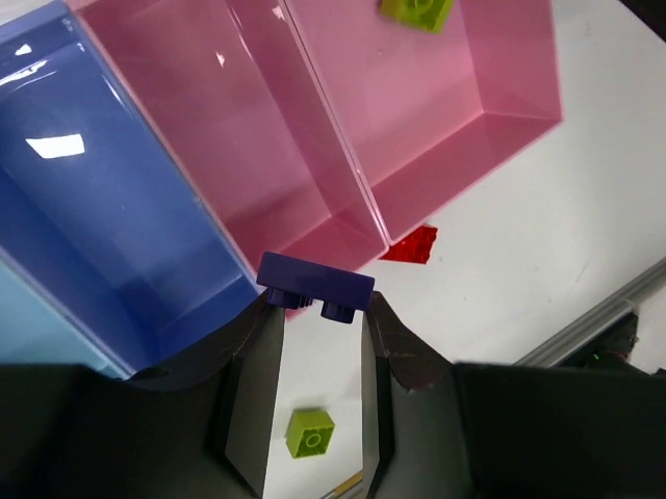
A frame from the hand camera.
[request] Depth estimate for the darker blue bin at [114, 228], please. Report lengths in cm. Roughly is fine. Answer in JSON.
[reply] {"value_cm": 23}
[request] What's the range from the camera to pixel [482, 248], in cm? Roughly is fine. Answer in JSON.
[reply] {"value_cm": 38}
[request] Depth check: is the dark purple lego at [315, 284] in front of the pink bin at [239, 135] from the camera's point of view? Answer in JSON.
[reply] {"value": true}
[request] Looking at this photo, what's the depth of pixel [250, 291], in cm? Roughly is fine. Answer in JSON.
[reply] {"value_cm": 26}
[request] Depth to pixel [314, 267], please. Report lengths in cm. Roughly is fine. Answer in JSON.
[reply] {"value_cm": 11}
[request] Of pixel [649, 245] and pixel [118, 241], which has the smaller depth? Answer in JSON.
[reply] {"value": "pixel [118, 241]"}
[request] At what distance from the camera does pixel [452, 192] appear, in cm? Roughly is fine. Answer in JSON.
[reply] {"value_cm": 25}
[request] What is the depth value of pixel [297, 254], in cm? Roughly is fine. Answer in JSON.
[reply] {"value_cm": 28}
